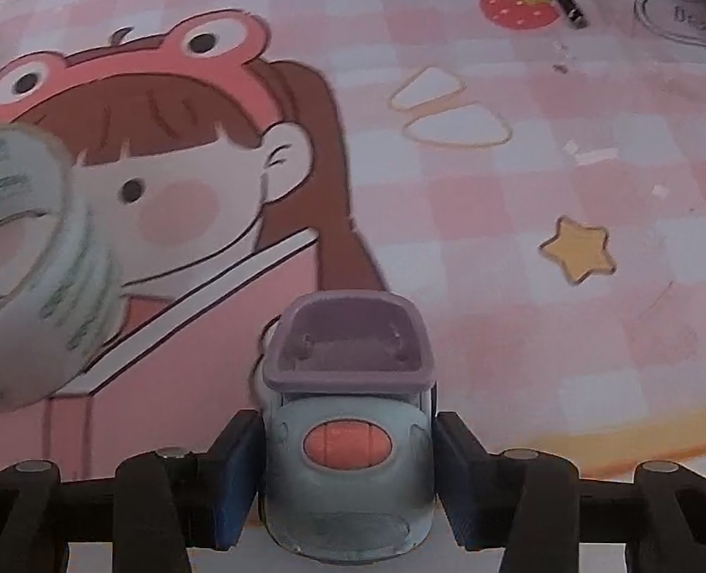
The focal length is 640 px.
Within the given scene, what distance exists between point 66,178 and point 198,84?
0.333 feet

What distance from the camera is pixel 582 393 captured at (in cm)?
17.6

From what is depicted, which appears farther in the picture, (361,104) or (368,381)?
(361,104)

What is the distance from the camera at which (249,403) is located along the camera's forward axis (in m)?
0.179

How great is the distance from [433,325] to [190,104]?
135 mm

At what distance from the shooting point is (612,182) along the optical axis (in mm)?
217

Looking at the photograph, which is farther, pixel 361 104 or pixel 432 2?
pixel 432 2

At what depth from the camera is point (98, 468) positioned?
0.168m

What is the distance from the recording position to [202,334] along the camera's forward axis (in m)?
0.191

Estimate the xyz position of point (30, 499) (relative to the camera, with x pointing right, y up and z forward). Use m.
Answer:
(-0.044, -0.029, 0.075)

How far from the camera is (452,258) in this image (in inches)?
7.95

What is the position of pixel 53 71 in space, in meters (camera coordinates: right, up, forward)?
(-0.140, 0.101, 0.264)

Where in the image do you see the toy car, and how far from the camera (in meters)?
(348, 441), 0.120 meters

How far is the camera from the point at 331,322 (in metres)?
0.133

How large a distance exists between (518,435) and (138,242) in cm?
13.7

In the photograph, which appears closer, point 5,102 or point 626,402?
point 626,402

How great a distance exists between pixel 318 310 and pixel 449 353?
6.3 cm

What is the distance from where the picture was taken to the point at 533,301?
0.633 feet
